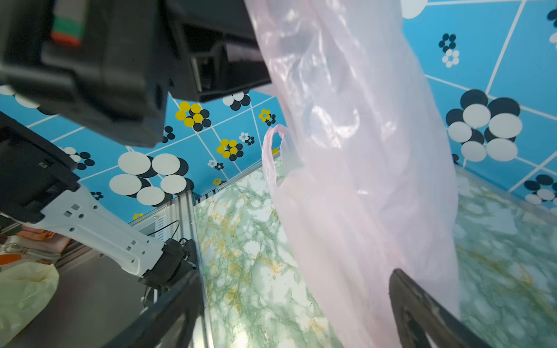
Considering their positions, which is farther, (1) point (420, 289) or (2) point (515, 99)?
(2) point (515, 99)

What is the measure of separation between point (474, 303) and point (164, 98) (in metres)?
0.523

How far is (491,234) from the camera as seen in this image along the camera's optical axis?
410 millimetres

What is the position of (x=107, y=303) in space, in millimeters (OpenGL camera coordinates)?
(-480, -323, -499)

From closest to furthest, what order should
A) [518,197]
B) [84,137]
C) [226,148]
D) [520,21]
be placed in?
[520,21], [518,197], [84,137], [226,148]

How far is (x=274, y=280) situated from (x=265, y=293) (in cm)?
3.1

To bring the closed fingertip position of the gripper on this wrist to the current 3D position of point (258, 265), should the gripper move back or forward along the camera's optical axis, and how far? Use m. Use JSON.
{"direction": "forward", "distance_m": 0.386}

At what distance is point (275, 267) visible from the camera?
0.468m

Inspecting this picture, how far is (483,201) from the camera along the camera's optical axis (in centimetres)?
45.8

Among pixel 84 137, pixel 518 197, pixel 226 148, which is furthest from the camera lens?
pixel 226 148

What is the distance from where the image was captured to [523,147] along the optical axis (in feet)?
1.376

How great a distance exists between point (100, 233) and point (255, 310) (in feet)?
1.037

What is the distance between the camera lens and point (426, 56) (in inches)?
20.09

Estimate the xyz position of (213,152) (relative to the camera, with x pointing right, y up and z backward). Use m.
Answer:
(-0.287, 0.056, -0.694)

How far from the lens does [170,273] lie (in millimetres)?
422

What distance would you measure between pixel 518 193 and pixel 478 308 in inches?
11.86

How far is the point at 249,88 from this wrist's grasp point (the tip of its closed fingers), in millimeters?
98

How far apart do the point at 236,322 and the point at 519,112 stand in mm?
722

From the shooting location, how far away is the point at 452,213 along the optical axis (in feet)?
0.384

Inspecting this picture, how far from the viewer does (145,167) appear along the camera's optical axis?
0.613 meters

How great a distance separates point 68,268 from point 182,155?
46.5 cm

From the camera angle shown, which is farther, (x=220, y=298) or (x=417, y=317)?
(x=220, y=298)

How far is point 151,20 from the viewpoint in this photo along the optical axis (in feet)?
0.180

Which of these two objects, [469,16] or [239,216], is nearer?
[469,16]

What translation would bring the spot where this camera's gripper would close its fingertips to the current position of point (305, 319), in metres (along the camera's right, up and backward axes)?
(0.023, -0.231, -0.293)

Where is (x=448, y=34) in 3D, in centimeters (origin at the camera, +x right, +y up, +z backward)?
(35.4, 29.2, -44.8)

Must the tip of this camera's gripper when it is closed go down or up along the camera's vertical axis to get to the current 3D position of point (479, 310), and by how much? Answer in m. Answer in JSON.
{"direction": "down", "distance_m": 0.182}
